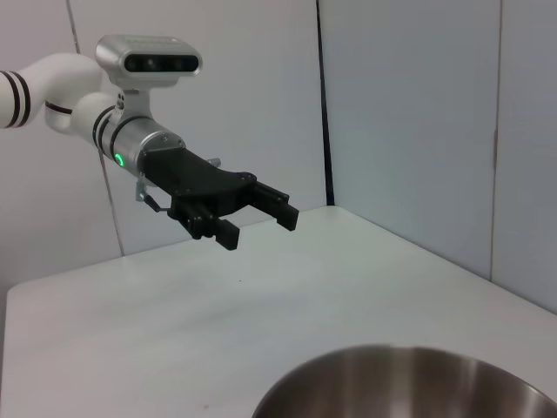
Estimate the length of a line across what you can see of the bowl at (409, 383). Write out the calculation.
True span ≈ 18.3 cm
Opposite edges: (278, 381), (525, 381)
Span in pixels = 525 − 278 = 247 px
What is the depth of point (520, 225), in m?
0.644
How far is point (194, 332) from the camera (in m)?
0.661
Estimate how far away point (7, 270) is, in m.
0.840
